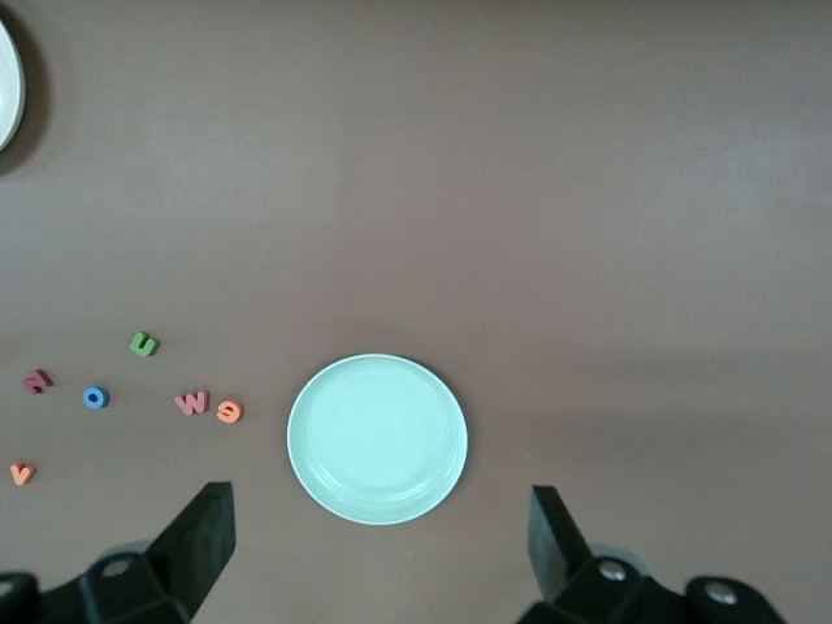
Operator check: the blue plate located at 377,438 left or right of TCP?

Left, I think.

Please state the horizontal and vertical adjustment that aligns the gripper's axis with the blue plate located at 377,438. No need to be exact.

Move the gripper 0.03 m left and 0.13 m down.

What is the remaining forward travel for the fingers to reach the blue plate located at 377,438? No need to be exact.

The blue plate located at 377,438: 0.39 m.

